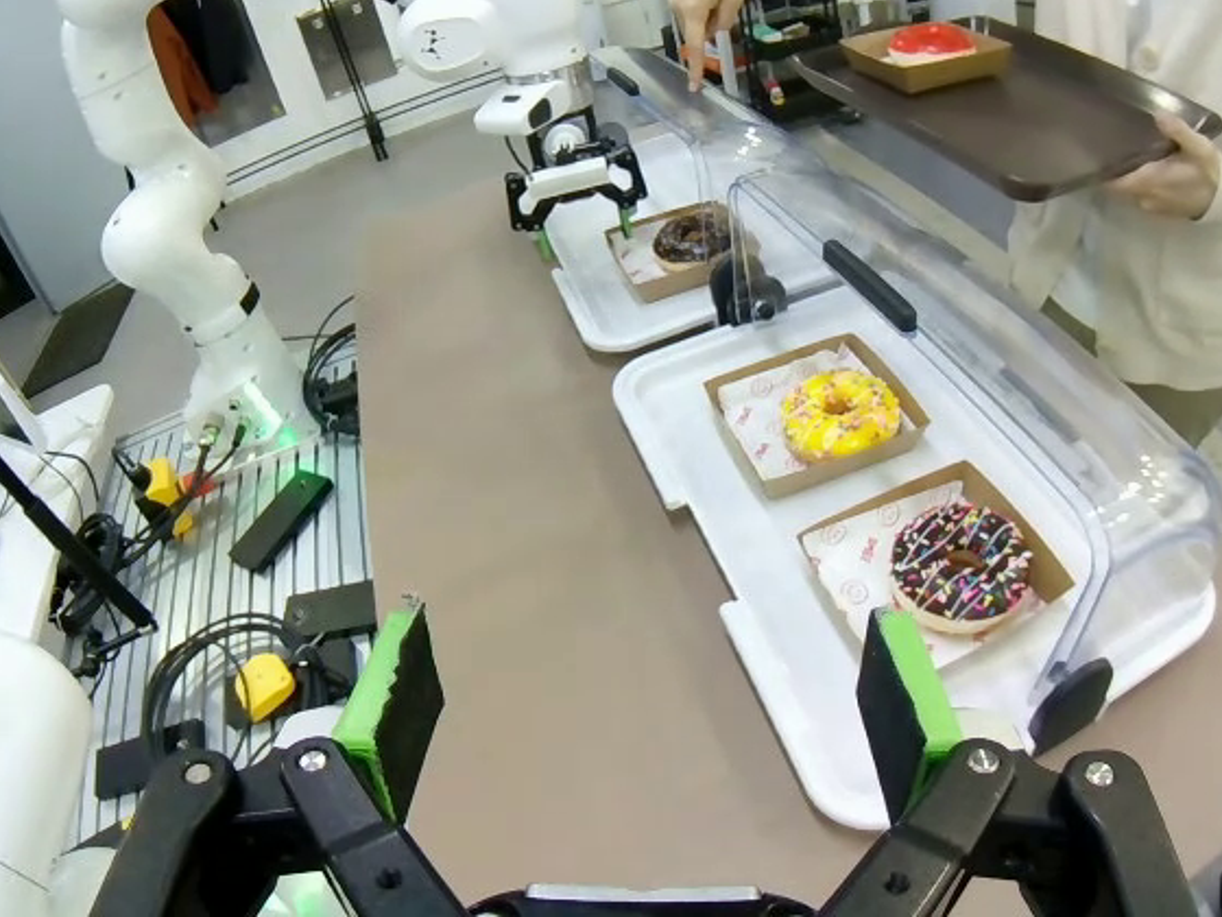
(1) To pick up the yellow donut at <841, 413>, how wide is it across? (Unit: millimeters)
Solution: I'd estimate 92 mm.
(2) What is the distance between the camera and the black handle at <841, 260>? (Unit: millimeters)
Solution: Estimated at 456 mm.
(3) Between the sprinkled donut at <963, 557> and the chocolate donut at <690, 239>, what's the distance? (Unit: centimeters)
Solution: ~49.8 cm
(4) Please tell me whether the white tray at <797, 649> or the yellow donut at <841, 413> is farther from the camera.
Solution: The yellow donut is further away.
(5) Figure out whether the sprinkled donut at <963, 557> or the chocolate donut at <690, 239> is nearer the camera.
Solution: The sprinkled donut is nearer.
